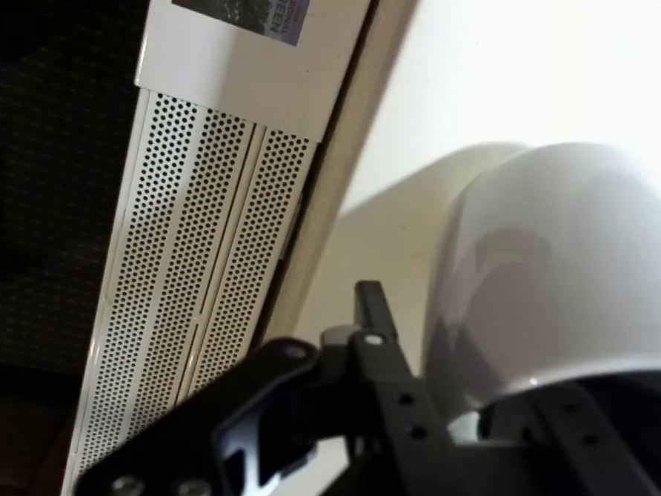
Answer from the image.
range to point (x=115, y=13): 33.9 inches
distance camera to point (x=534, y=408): 3.8 inches
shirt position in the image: no shirt in view
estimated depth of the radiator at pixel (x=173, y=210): 14.1 inches
